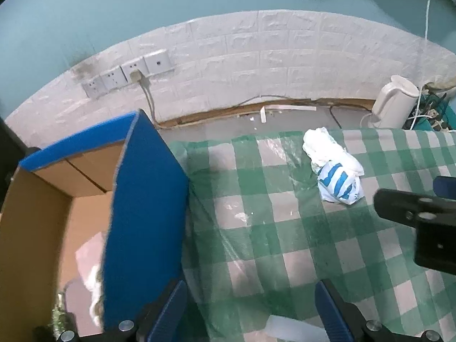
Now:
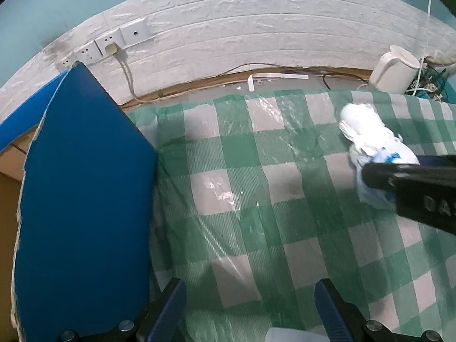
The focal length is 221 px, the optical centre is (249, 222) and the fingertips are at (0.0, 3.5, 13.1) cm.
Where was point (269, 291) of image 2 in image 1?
[270, 287]
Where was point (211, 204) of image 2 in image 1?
[229, 221]
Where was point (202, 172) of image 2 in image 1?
[223, 197]
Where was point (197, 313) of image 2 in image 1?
[214, 301]
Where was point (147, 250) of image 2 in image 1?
[179, 253]
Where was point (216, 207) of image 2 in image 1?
[233, 223]
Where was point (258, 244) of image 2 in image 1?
[263, 252]
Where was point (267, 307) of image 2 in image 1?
[268, 298]
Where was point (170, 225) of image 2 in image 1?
[197, 234]
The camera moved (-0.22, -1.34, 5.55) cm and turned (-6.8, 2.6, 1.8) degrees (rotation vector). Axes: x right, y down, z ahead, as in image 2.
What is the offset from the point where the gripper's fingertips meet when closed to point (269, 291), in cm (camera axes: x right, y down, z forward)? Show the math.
Match in image 1: (270, 287)
Lens distortion: small
Without the rotation = (270, 287) rotated by (6.8, -2.6, -1.8) degrees = (261, 259)
Disparity in y = 259 − 291 = -32 px
Pixels from centre = 259 − 222 = 37 px
Depth = (focal length × move down − pixels from centre × move ahead) ÷ disparity = (221 × (-1.34) − 37 × 5.55) ÷ (-32) = (-296.14 − 205.35) ÷ (-32) = -501.49 ÷ (-32) = 15.7 cm
Right of the camera ≈ 1.5 cm
Down from the camera ≈ 5.1 cm
From the fingertips = (right, down, depth) − fingertips = (1.5, 5.1, 15.7) − (0.0, 3.5, 13.1) = (1.5, 1.6, 2.6) cm
Between the fingers? no
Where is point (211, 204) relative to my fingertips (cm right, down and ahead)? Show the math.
Match in image 1: (229, 221)
Lens distortion: small
Without the rotation = (229, 221) rotated by (6.8, -2.6, -1.8) degrees = (218, 195)
Disparity in y = 195 − 204 = -9 px, too small to triangulate
Estimated depth ≈ 16.5 cm
Right of the camera = (x − centre x) × depth ÷ focal length = (211 − 249) × 16.5 ÷ 221 = -2.8 cm
Down from the camera = (y − centre y) × depth ÷ focal length = (204 − 222) × 16.5 ÷ 221 = -1.3 cm
From the fingertips = (right, down, depth) − fingertips = (-2.8, -1.3, 16.5) − (0.0, 3.5, 13.1) = (-2.8, -4.8, 3.4) cm
Between the fingers? no
